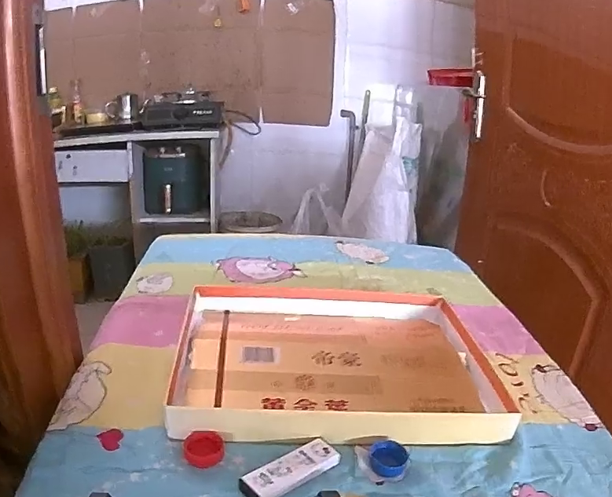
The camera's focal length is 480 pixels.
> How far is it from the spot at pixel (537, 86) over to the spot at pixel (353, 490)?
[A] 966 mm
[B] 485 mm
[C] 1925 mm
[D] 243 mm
A
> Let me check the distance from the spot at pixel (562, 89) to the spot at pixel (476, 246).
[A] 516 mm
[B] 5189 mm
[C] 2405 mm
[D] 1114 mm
A
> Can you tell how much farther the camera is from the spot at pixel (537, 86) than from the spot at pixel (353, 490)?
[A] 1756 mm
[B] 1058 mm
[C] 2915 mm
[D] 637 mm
D
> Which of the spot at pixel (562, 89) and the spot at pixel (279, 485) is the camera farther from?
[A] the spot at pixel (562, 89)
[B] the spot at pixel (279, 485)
A
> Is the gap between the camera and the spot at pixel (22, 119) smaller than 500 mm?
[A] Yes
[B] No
A
